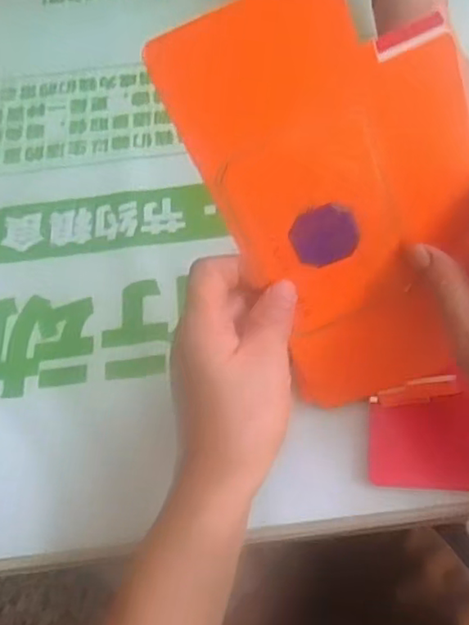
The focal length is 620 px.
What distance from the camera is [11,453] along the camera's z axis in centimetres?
44.8

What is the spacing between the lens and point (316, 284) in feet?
1.205

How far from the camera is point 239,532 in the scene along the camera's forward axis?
328 mm

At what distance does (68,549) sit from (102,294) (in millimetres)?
191

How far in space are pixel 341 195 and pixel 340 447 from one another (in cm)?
17.9

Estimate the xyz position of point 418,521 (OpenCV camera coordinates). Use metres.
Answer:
(0.124, 0.141, 0.402)

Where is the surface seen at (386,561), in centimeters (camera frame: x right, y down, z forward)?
(14.2, 23.2, 55.3)

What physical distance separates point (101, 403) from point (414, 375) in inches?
8.95

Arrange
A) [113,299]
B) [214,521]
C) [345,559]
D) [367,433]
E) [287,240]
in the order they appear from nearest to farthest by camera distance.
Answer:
[214,521] → [287,240] → [367,433] → [113,299] → [345,559]

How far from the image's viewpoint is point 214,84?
293 mm

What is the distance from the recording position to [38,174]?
56.3 centimetres

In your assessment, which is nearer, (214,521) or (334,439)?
(214,521)

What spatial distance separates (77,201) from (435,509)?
1.246 ft

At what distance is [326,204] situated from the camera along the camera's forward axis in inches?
13.28

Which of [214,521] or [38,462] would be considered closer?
[214,521]

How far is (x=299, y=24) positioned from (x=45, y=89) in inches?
15.18

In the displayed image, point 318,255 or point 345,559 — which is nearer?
point 318,255

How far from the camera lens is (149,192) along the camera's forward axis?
539 millimetres

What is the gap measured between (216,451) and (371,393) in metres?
0.152

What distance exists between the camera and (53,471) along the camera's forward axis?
443 mm

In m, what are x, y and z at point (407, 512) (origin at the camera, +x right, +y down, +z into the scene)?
(0.117, 0.135, 0.403)

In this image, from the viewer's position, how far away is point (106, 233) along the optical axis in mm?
525

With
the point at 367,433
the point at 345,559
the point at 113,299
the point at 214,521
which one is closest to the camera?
the point at 214,521
